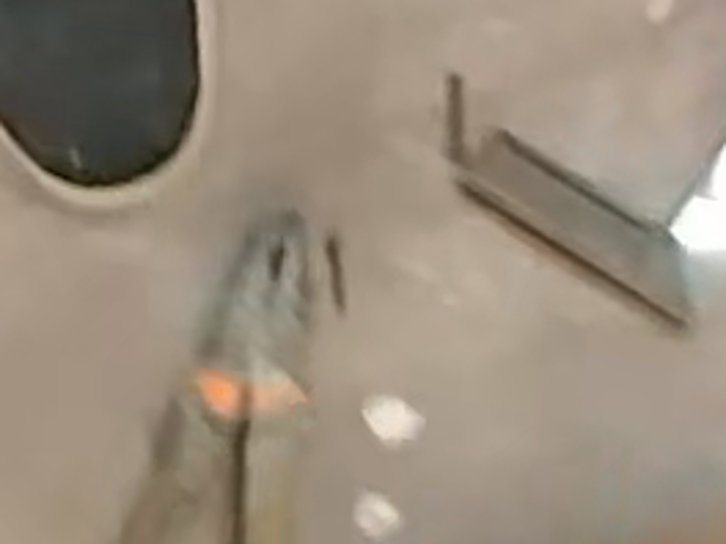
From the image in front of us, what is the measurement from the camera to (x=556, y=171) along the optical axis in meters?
0.67

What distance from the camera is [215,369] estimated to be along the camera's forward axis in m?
0.63

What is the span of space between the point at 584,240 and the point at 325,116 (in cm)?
11.1

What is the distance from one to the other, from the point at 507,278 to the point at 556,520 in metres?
0.10

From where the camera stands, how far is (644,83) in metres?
0.68

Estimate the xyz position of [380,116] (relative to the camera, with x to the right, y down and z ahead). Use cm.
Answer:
(0.7, -6.0, 68.2)

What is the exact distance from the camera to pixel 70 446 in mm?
649

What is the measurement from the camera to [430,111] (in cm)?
68.2

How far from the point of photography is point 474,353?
2.144 feet

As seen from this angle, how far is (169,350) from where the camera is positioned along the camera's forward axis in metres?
0.66

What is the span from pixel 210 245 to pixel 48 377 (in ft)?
0.26

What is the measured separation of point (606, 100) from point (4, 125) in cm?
22.8

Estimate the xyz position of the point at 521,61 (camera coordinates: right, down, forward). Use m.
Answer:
(0.061, -0.081, 0.684)

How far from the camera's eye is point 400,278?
664 millimetres

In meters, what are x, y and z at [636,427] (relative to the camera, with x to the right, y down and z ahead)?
(0.098, 0.056, 0.630)

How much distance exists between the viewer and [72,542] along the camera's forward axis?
637mm

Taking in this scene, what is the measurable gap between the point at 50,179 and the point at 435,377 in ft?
0.53

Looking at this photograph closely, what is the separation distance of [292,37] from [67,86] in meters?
0.10
